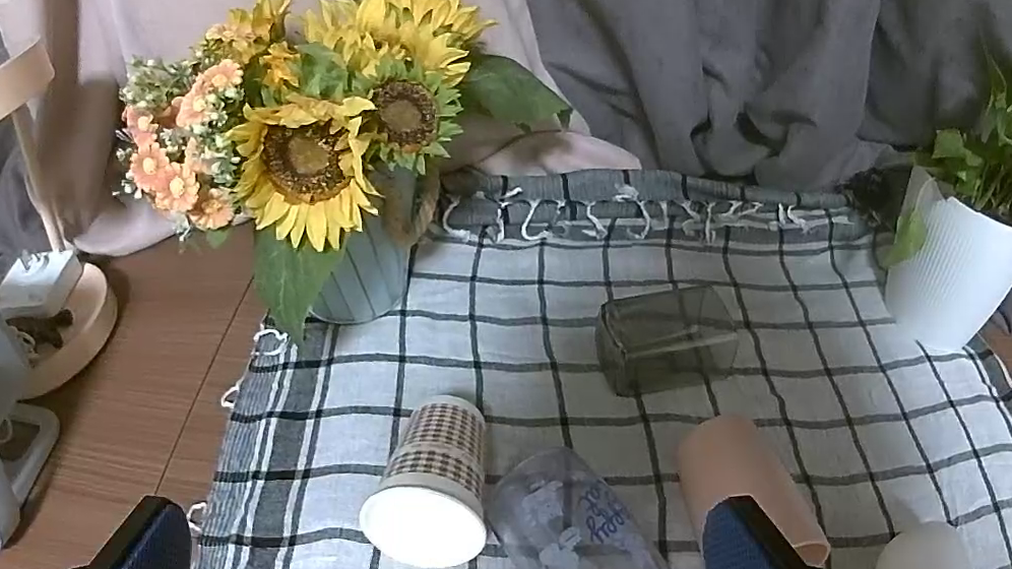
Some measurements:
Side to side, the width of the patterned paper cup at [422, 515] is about 0.059 m.
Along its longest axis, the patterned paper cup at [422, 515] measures 0.102 m.
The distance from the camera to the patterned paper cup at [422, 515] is 0.338 m.
